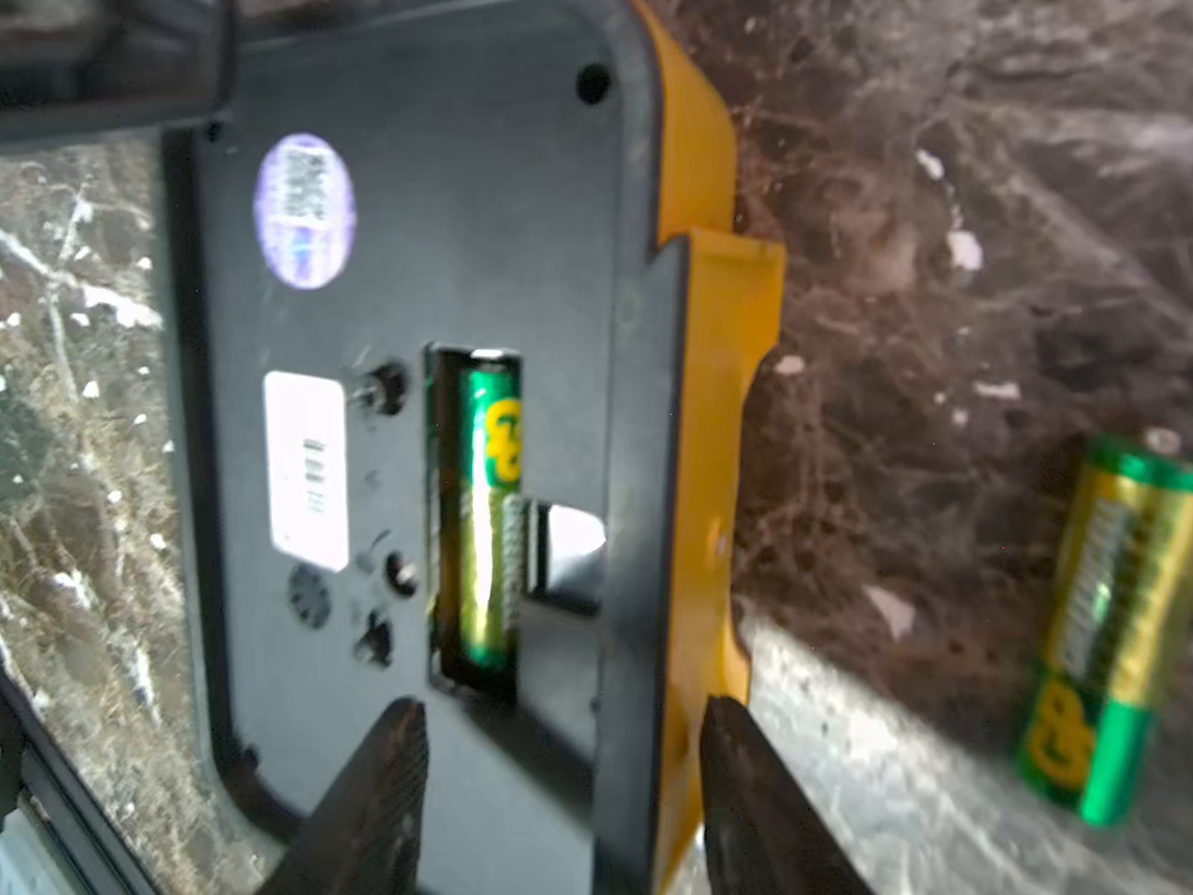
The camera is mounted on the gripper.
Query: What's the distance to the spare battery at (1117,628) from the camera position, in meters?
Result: 0.079
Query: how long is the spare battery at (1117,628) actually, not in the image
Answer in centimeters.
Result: 4.6
